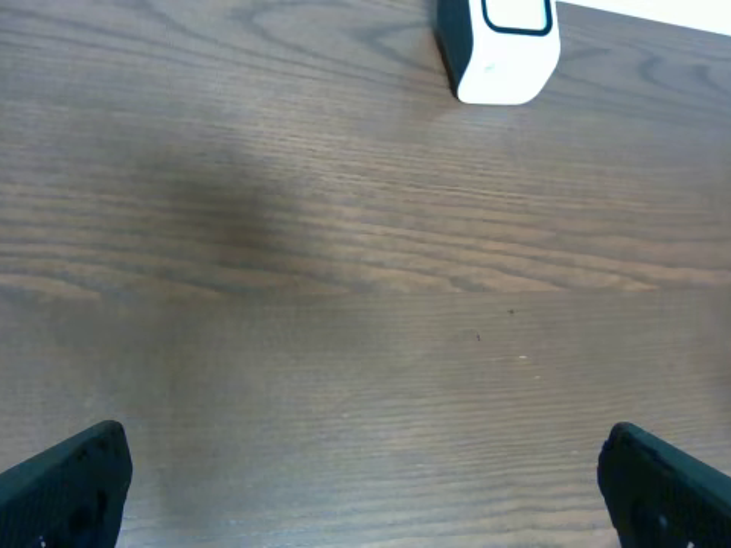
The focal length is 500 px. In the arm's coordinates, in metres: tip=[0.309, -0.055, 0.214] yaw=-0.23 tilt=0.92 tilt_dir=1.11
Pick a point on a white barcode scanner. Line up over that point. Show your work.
White barcode scanner: at (498, 32)
Spot straight below the gripper: (249, 481)
Gap right in the image ~ 0.158 m
Gap up in the image ~ 0.342 m
Image right, in the arm's axes = (cos(yaw), sin(yaw)) = (cos(-0.23), sin(-0.23)) = (0.974, -0.228)
Image up, in the arm's axes = (-sin(yaw), cos(yaw)) = (0.228, 0.974)
Move = gap right * image right + gap up * image up = 0.158 * (0.974, -0.228) + 0.342 * (0.228, 0.974) = (0.232, 0.297) m
Goal = tip + move = (0.309, -0.055) + (0.232, 0.297) = (0.541, 0.242) m
Distance to move = sqrt(0.232**2 + 0.297**2) = 0.377 m
Lined up before moving (within 0.02 m)? 0.377 >= 0.02, so no
